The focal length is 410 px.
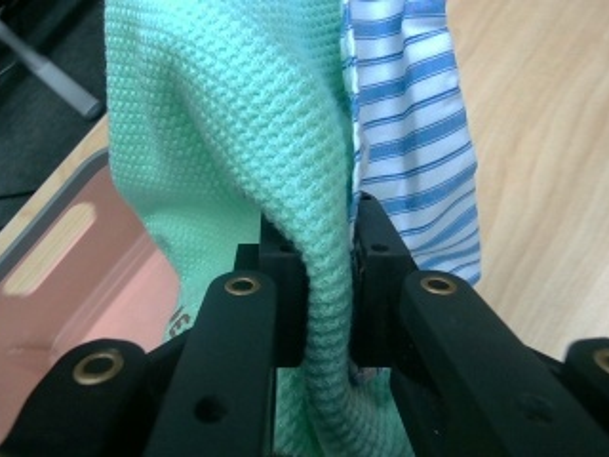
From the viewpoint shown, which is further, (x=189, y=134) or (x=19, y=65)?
(x=19, y=65)

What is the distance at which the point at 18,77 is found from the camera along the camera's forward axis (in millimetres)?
1495

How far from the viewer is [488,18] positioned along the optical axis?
0.346 metres

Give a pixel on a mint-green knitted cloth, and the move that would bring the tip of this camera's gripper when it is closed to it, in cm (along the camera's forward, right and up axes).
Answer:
[248, 143], offset (-2.5, -1.7, 2.0)

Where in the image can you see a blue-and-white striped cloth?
[417,134]

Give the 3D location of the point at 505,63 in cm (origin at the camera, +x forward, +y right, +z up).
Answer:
(32.9, 15.7, 12.9)

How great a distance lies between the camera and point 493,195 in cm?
29.5

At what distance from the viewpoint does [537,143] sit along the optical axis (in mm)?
301

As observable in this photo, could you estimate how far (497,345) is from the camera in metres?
0.062

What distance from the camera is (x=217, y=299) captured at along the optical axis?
72mm

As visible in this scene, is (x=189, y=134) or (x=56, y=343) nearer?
(x=189, y=134)

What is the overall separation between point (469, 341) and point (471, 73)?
323 millimetres

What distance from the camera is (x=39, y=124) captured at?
1.391 metres

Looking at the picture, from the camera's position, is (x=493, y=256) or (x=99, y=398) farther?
(x=493, y=256)

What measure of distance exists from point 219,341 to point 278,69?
2.21 inches

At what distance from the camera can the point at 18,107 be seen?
1443 mm

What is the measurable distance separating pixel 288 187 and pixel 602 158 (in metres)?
0.289

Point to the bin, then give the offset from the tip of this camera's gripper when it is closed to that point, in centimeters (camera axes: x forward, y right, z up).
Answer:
(46, 294), offset (19.0, -20.0, -4.8)

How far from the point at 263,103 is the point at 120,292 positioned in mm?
297

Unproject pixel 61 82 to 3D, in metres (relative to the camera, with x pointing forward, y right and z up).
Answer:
(1.392, -0.842, 0.506)
